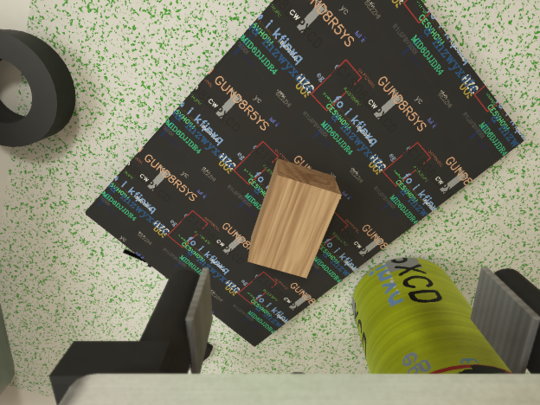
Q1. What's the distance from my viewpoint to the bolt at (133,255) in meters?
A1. 0.243

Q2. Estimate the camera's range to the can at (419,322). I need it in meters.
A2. 0.186

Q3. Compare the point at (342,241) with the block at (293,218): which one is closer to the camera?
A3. block at (293,218)

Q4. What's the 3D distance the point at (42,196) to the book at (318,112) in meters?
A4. 0.173

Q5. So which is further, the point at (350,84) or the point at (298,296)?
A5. point at (298,296)

